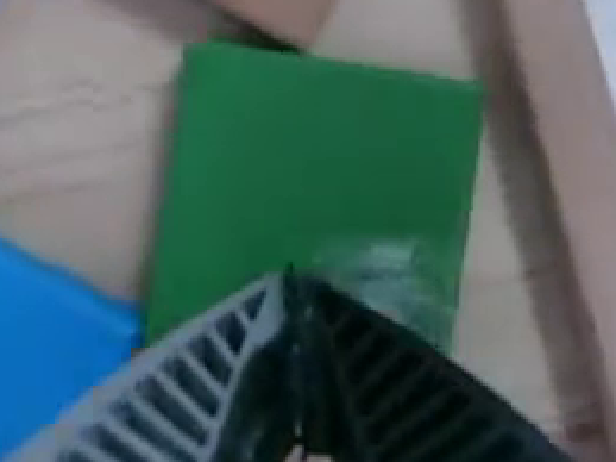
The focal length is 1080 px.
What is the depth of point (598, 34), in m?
0.122
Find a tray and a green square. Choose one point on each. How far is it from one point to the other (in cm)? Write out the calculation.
Tray: at (550, 98), depth ~ 11.5 cm
Green square: at (312, 170), depth ~ 11.4 cm
Offset across the image ~ 2.6 cm
Depth offset = 11.5 - 11.4 = 0.1 cm
Straight-line distance = sqrt(offset across the image**2 + depth offset**2) = sqrt(2.6**2 + 0.1**2) = 2.6 cm
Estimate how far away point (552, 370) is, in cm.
12.0
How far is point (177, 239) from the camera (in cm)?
11.4
